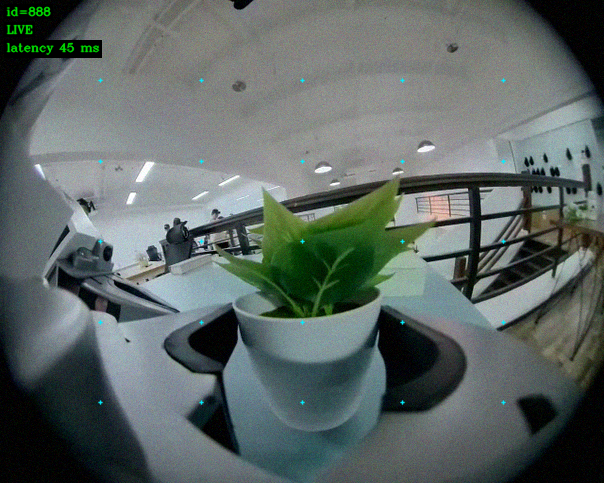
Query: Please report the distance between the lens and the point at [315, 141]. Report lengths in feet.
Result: 14.2
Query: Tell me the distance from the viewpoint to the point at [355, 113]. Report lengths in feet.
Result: 9.9
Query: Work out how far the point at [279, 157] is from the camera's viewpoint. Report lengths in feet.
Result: 14.8
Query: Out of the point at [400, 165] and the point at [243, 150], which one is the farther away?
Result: point at [400, 165]
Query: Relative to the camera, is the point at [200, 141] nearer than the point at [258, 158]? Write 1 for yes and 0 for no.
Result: 1
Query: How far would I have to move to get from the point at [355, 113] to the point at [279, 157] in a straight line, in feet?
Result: 9.1
